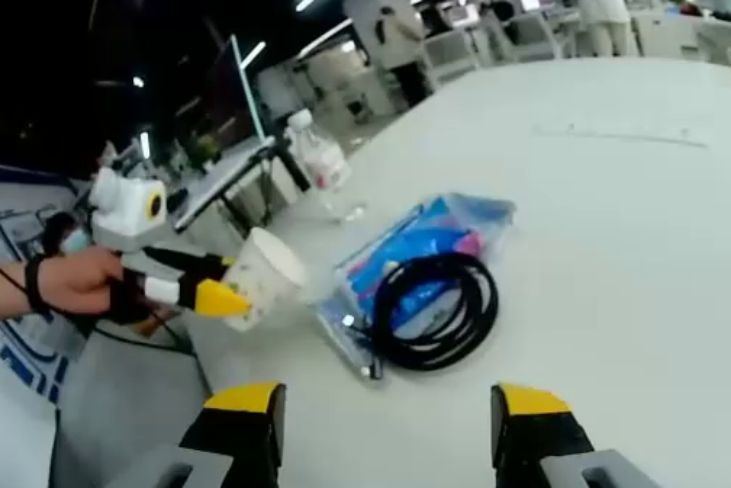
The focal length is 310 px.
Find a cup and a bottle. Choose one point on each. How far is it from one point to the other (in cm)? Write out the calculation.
Cup: at (267, 276), depth ≈ 24.8 cm
Bottle: at (325, 161), depth ≈ 41.2 cm
Difference in the image plane ≈ 14.1 cm
Depth difference = 41.2 - 24.8 = 16.4 cm
Distance = √(difference in the image plane² + depth difference²) = √(14.1² + 16.4²) = 21.6 cm
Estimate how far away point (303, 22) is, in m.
3.771
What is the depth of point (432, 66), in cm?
255.4
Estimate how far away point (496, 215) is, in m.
0.290
